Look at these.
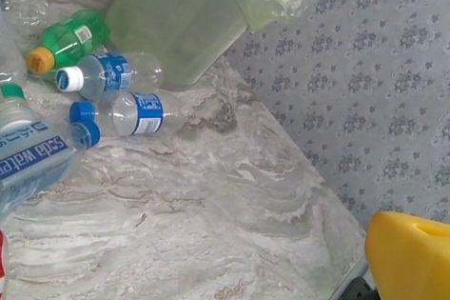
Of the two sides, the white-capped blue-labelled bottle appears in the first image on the left.
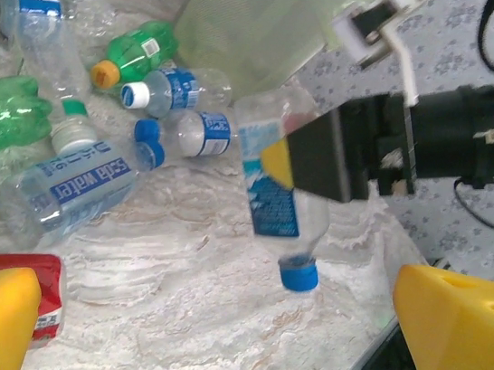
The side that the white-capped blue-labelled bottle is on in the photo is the left.
